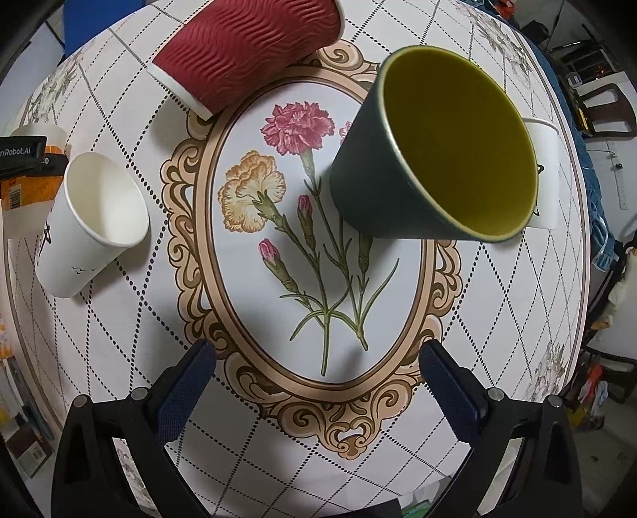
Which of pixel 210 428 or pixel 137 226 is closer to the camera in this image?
pixel 137 226

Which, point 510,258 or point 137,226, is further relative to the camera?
point 510,258

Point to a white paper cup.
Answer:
(96,223)

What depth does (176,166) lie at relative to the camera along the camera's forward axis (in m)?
0.14

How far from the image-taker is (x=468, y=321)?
18.4 centimetres

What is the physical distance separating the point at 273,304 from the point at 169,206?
0.334 ft

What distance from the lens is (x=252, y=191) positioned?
153 mm

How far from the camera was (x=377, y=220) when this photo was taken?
11.0cm

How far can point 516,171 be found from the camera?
0.224 ft

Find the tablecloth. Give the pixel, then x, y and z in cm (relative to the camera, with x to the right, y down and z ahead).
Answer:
[331, 279], at (1.0, 0.6, 16.5)

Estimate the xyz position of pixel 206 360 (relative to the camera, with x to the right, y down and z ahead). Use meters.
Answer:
(-0.050, 0.041, 0.099)

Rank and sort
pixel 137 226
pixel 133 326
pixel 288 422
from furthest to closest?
pixel 288 422, pixel 133 326, pixel 137 226

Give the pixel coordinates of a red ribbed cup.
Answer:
(247, 52)

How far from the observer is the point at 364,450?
18.7cm

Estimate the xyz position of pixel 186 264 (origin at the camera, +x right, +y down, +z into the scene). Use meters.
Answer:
(-0.090, -0.004, 0.153)

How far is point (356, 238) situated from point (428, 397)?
0.16 metres

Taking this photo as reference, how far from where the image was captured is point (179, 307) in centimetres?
15.5

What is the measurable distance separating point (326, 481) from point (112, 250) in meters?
0.28

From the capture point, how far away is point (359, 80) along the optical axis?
5.95 inches

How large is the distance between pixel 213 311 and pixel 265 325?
0.124ft
